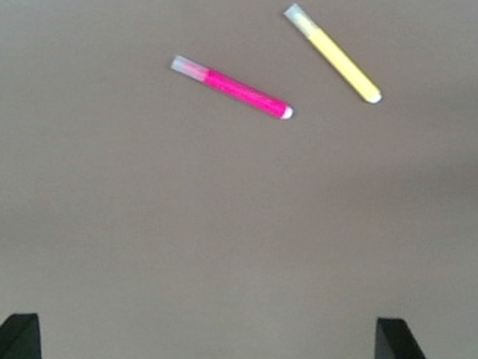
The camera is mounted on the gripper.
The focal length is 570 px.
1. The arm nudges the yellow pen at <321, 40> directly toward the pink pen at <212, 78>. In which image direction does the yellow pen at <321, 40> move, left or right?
left
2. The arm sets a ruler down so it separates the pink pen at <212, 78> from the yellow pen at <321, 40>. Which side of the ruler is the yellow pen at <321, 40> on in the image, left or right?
right
